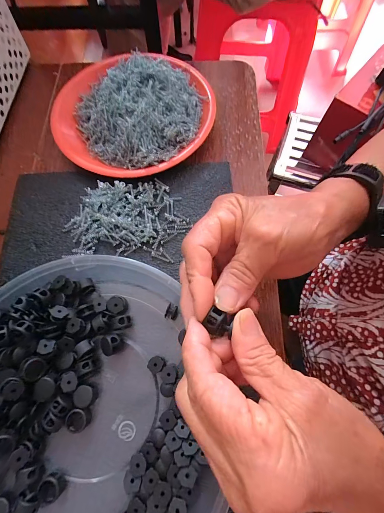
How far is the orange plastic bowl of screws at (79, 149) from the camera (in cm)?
30.1
